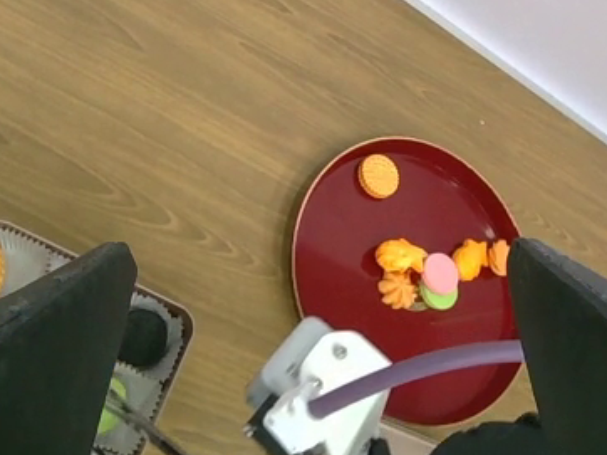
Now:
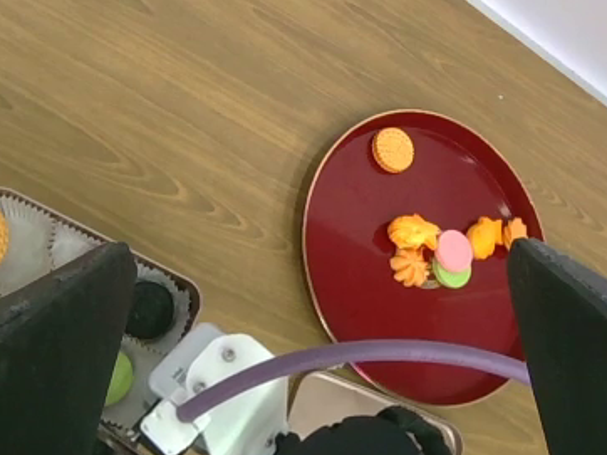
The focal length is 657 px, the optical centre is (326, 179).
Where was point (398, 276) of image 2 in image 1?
[386, 299]
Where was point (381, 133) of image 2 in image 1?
[367, 160]
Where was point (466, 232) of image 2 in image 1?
[452, 255]
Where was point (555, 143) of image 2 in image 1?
[537, 166]
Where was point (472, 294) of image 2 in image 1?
[459, 316]
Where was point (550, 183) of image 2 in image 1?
[533, 205]
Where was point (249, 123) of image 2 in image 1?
[237, 153]
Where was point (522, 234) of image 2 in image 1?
[506, 255]
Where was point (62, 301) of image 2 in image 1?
on the gripper
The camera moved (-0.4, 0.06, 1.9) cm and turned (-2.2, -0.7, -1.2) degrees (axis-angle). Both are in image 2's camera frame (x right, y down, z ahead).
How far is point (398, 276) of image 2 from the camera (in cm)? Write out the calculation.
Same point in image 1: (386, 299)
Lens distortion: small
Corrected for the turn = (386, 299) rotated by (2.2, 0.7, 1.2) degrees = (391, 275)
Disparity in x = 391 - 398 = -7 px, too small to triangulate
Estimated depth ~ 65.0 cm
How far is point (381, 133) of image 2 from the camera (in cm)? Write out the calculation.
Same point in image 1: (367, 160)
Lens distortion: small
Corrected for the turn = (367, 160) rotated by (2.2, 0.7, 1.2) degrees = (376, 136)
Disparity in x = 376 - 381 = -5 px, too small to triangulate
Estimated depth ~ 68.1 cm
